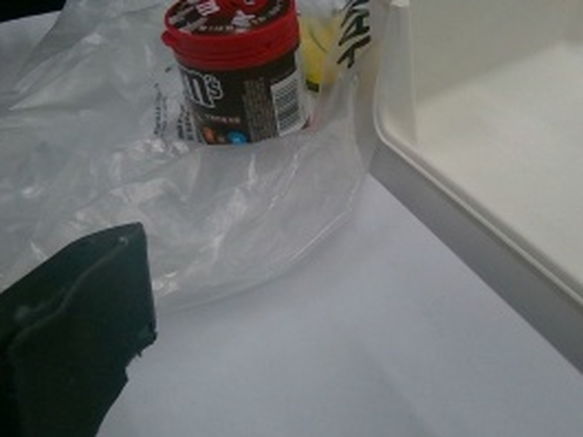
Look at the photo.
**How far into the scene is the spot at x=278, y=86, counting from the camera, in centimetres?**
23.8 centimetres

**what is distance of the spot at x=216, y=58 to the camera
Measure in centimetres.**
22.2 centimetres

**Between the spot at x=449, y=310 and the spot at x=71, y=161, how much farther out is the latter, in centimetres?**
3.4 centimetres

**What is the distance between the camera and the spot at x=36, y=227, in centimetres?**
19.4 centimetres

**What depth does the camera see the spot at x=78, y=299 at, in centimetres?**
6.8 centimetres

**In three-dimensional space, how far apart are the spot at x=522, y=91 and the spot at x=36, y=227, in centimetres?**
27.0 centimetres

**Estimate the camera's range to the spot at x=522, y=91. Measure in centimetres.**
28.2 centimetres

